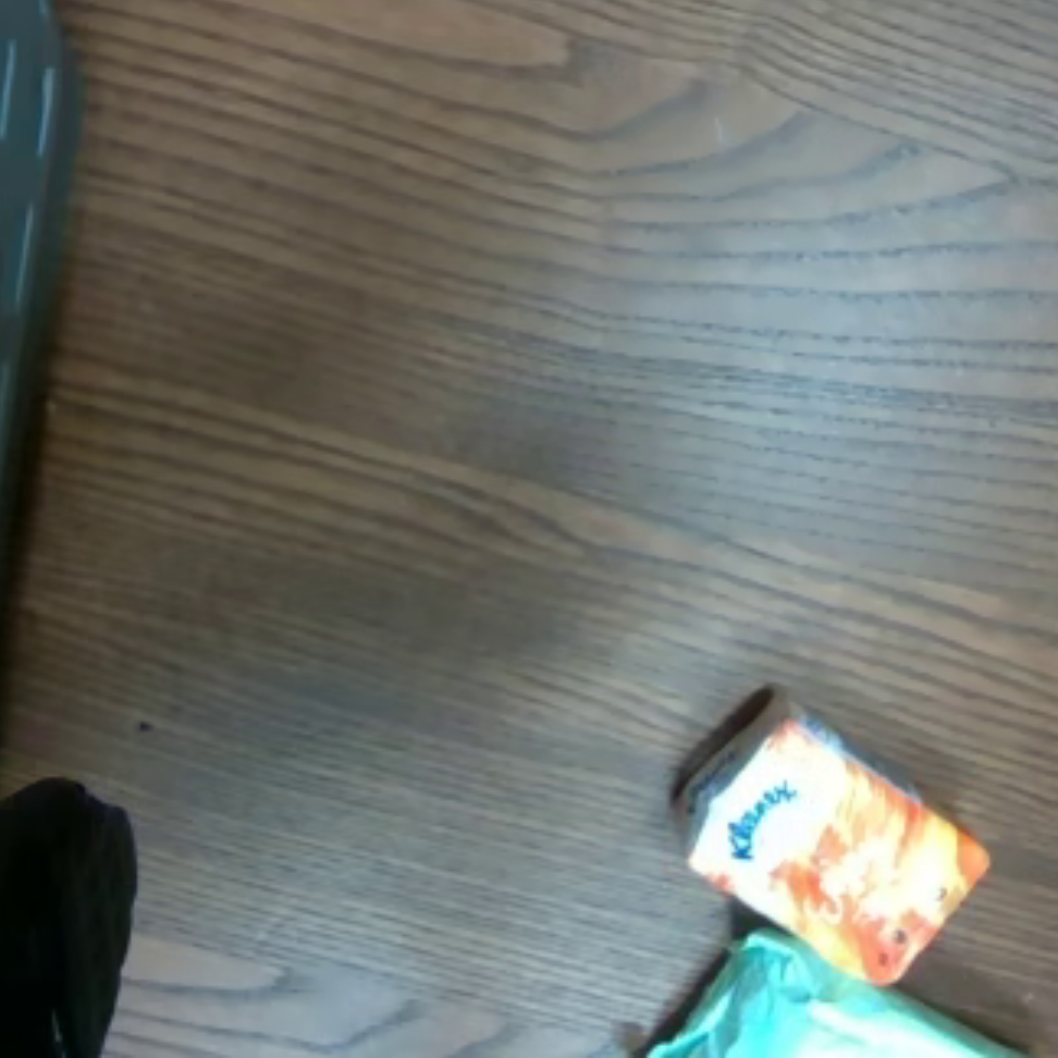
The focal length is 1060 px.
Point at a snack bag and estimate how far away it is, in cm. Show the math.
Location: (817, 840)
Edges: (709, 759), (935, 932)
Span in pixels = sqrt((935 - 709)^2 + (932 - 759)^2) = 285 px
Real span ≈ 8.0 cm
Distance from the camera = focal length * real span / span in pixels = 1060 * 8.0 / 285 = 29.8 cm
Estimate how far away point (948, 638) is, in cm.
31.8
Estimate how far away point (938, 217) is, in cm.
30.4
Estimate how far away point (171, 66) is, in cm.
28.7
